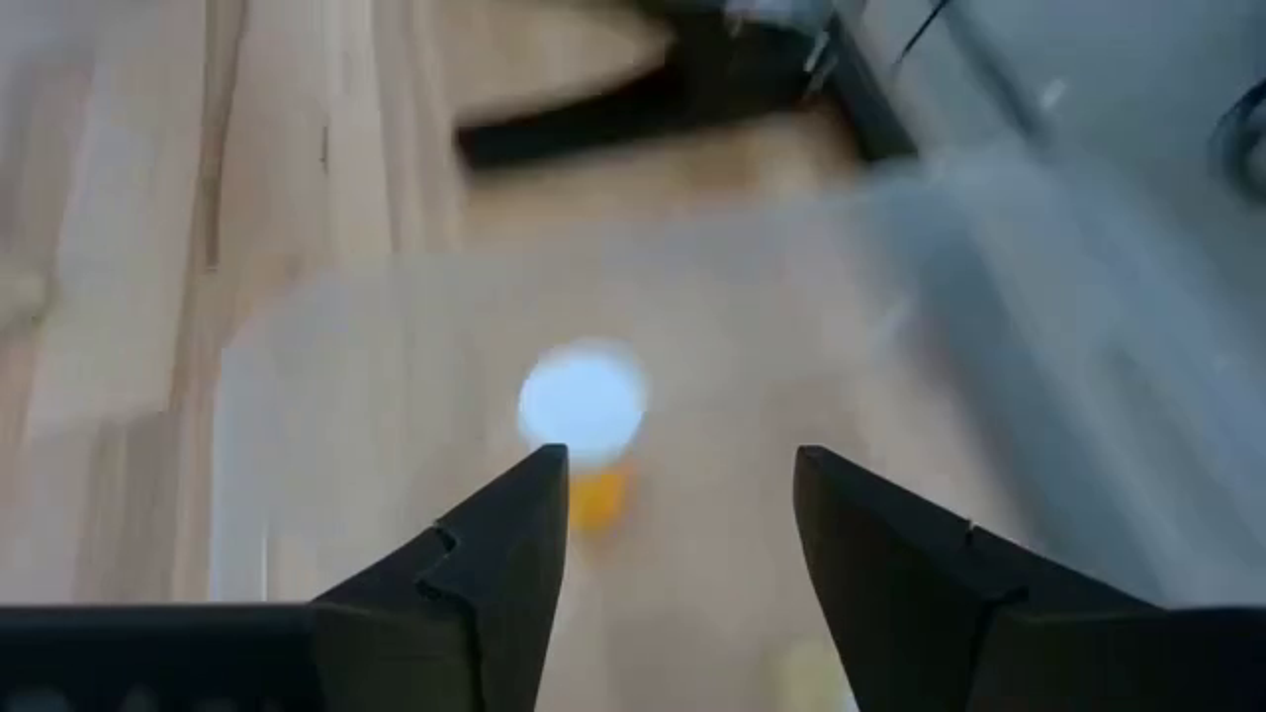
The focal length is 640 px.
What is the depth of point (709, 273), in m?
0.226
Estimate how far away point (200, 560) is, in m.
0.177
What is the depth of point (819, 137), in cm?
25.6
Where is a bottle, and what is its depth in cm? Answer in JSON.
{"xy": [578, 424], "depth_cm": 12.9}
